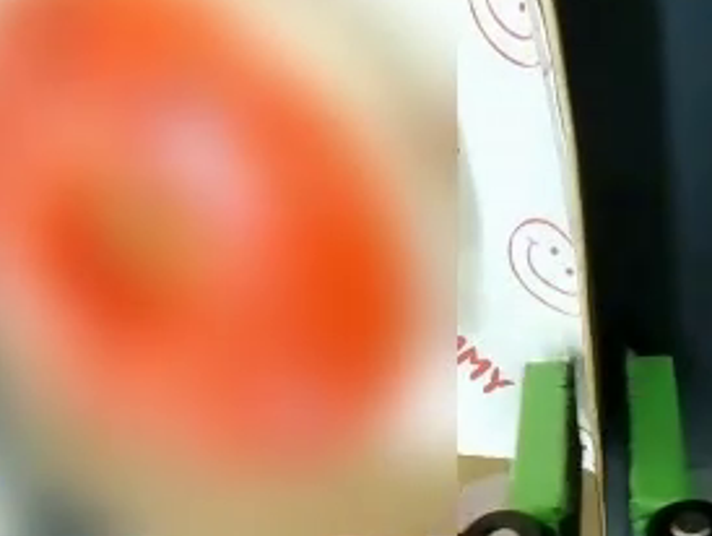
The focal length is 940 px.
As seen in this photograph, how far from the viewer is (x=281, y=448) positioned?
0.159 meters

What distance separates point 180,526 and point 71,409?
0.100ft

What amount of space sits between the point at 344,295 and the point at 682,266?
5.4cm

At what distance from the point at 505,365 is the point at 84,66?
8.1 centimetres

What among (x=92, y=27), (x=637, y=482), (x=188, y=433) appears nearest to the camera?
(x=637, y=482)

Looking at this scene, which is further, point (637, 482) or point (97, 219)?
point (97, 219)

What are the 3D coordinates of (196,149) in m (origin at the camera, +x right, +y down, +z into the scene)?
(-0.024, -0.017, 0.140)

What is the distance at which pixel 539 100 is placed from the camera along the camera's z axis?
0.127 meters

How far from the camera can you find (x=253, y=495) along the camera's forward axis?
168mm

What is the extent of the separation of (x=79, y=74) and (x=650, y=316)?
0.331ft

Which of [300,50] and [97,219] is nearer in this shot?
[300,50]

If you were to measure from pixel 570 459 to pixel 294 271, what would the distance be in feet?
0.163

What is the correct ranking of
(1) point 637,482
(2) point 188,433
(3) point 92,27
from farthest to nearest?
(2) point 188,433, (3) point 92,27, (1) point 637,482

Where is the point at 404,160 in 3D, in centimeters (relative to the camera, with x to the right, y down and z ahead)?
(0.7, -1.5, 13.2)

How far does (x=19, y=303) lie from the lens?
0.165 meters

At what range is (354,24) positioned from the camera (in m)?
0.127

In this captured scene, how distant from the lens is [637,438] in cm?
12.4

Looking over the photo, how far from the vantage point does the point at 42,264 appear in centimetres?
16.0

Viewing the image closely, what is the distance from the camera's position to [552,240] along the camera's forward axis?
5.43 inches

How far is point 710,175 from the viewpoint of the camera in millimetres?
134

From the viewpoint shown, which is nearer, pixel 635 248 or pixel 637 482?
pixel 637 482

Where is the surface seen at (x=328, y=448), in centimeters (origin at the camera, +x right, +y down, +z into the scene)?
(-0.5, 3.0, 15.7)
